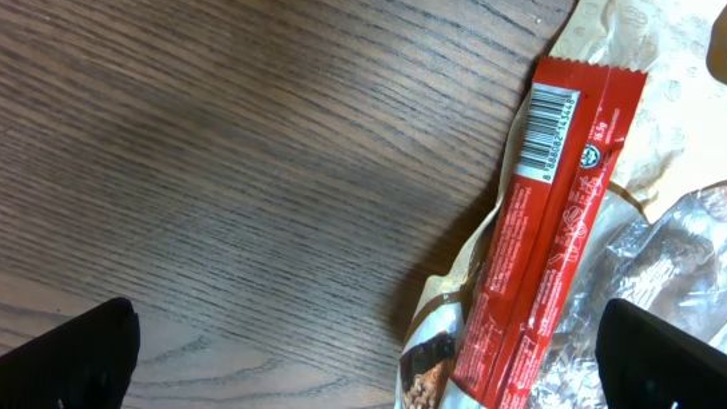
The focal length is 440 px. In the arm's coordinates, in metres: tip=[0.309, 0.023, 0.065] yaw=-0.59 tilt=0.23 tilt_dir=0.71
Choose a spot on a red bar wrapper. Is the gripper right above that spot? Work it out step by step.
Red bar wrapper: pixel (584, 95)
Where the gripper would land: (347, 211)
Offset right in the image ≈ 0.078 m
Offset up in the image ≈ 0.047 m
Image right, in the arm's axes = (cos(yaw), sin(yaw)) = (cos(-0.59), sin(-0.59)) = (0.831, -0.556)
Image up, in the arm's axes = (-sin(yaw), cos(yaw)) = (0.556, 0.831)
Move = offset right × image right + offset up × image up = 0.078 × (0.831, -0.556) + 0.047 × (0.556, 0.831) = (0.091, -0.004) m
New position = tip + move = (0.309, 0.023) + (0.091, -0.004) = (0.400, 0.019) m
Distance to move = √(0.091² + (-0.004)²) = 0.091 m
Lined up (within 0.02 m)? 0.091 ≥ 0.02, so no
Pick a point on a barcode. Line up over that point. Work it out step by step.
Barcode: pixel (552, 100)
Where the gripper would land: (347, 211)
Offset right in the image ≈ 0.069 m
Offset up in the image ≈ 0.044 m
Image right, in the arm's axes = (cos(yaw), sin(yaw)) = (cos(-0.59), sin(-0.59)) = (0.831, -0.556)
Image up, in the arm's axes = (-sin(yaw), cos(yaw)) = (0.556, 0.831)
Move = offset right × image right + offset up × image up = 0.069 × (0.831, -0.556) + 0.044 × (0.556, 0.831) = (0.082, -0.002) m
New position = tip + move = (0.309, 0.023) + (0.082, -0.002) = (0.391, 0.021) m
Distance to move = √(0.082² + (-0.002)²) = 0.082 m
Already lined up (within 0.02 m)? 0.082 ≥ 0.02, so no
